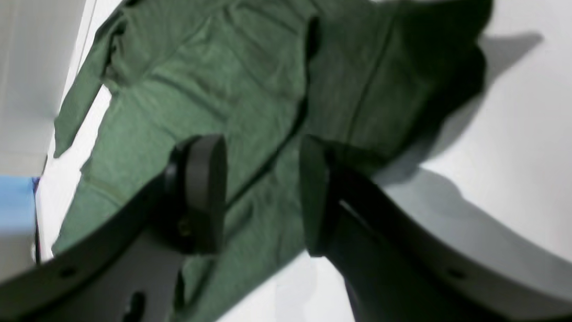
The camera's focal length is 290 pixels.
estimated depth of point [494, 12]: 11.4 cm
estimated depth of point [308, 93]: 15.9 cm
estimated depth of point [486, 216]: 10.9 cm
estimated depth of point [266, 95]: 18.6 cm
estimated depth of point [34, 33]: 53.0 cm
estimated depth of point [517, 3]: 11.0 cm
